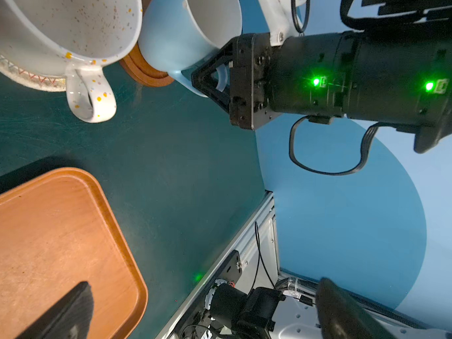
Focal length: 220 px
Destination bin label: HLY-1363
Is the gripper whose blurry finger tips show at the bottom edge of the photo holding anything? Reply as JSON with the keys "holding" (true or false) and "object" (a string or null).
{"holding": false, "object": null}

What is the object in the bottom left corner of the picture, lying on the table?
It is an orange-brown tray with a raised rim and rounded corners.

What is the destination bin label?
The destination bin label is HLY-1363.

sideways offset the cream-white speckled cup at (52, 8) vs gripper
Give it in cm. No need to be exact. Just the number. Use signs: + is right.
-13

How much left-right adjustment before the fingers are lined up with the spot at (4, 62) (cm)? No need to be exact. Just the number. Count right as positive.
-16

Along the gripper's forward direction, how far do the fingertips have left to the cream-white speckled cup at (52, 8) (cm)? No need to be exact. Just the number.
18

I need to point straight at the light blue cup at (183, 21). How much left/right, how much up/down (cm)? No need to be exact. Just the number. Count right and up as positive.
(-2, 10)

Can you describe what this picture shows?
A black robot arm with green lights reaches toward a light blue cup beside a speckled white cup on a dark green table, with an orange-brown tray nearby and more robot equipment at the table's edge.

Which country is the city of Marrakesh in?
Morocco

